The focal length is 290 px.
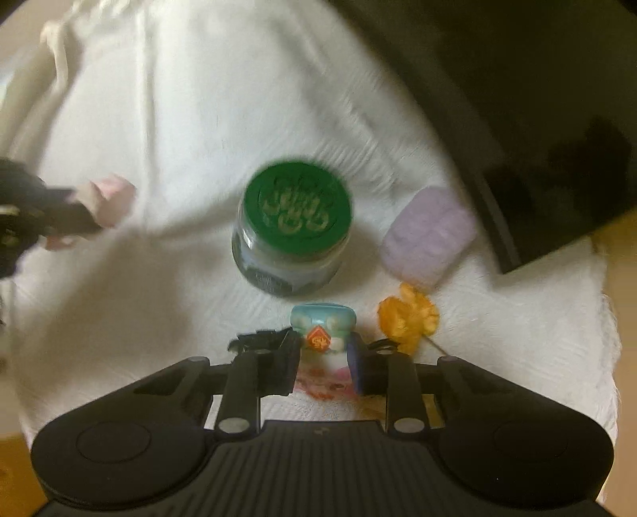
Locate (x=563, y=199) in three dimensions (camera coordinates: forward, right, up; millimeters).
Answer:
(129, 144, 42)

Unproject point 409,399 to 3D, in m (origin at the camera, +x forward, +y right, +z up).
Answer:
(0.066, 0.022, -0.032)

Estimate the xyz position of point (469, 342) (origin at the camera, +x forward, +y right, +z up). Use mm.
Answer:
(245, 138, -68)

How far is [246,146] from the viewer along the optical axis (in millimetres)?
224

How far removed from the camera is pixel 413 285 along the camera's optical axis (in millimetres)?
234

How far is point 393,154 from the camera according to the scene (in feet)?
0.85

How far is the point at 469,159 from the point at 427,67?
0.286 feet

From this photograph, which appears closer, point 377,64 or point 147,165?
point 147,165

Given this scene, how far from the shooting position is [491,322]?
0.24 meters

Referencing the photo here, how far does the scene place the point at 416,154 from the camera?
0.27 m

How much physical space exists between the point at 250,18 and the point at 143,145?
0.700ft

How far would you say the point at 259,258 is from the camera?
0.18 metres

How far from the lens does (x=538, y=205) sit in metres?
0.15

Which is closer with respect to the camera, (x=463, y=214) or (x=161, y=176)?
(x=463, y=214)

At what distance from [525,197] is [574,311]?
0.450 feet

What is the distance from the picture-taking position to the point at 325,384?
0.427 ft

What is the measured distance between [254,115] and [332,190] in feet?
0.40

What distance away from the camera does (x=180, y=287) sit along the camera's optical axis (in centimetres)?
21.8

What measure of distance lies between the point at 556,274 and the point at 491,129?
0.485 feet

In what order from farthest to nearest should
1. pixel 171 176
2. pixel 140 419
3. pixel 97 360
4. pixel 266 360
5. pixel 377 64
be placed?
pixel 377 64, pixel 171 176, pixel 97 360, pixel 266 360, pixel 140 419

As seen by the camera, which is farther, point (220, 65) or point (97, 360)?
point (220, 65)

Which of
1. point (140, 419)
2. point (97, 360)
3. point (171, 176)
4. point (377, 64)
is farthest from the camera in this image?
point (377, 64)
